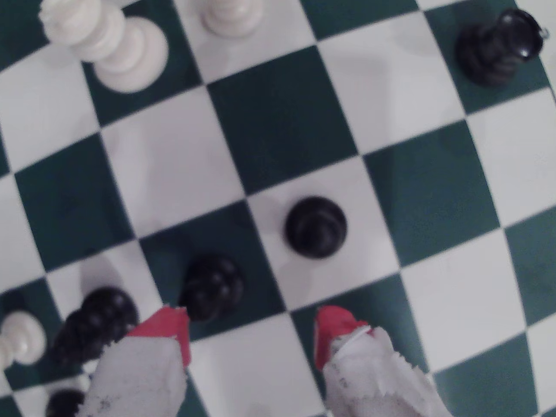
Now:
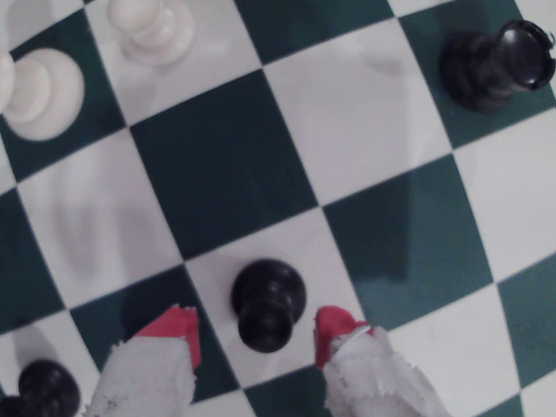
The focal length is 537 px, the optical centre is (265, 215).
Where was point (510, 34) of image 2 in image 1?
[508, 18]
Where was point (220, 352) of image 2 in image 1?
[271, 276]
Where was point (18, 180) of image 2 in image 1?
[102, 125]
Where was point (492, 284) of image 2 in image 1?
[499, 228]
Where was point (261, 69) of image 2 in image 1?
[315, 45]
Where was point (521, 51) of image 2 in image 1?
[516, 32]
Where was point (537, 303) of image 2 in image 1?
[538, 249]
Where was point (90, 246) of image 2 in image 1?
[164, 183]
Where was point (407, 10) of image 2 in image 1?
[430, 6]
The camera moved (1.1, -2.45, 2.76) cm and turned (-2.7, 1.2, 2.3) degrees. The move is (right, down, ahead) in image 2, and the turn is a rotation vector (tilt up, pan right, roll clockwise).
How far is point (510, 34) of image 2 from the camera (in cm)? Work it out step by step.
Same point in image 1: (508, 18)
Lens distortion: too large to triangulate
Estimated depth: about 9.3 cm
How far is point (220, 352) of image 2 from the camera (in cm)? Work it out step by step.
Same point in image 1: (271, 276)
Lens distortion: small
Without the rotation = (271, 276) rotated by (2.7, -1.2, -2.3) degrees = (262, 250)
Parallax in y = 250 - 352 = -102 px
Pixels from centre = 250 - 215 = 35 px
Depth = (focal length * move down - pixels from centre * move ahead) / parallax = (537 * (-2.45) - 35 * 2.76) / (-102) = (-1315.65 - 96.6) / (-102) = -1412.25 / (-102) = 13.8 cm
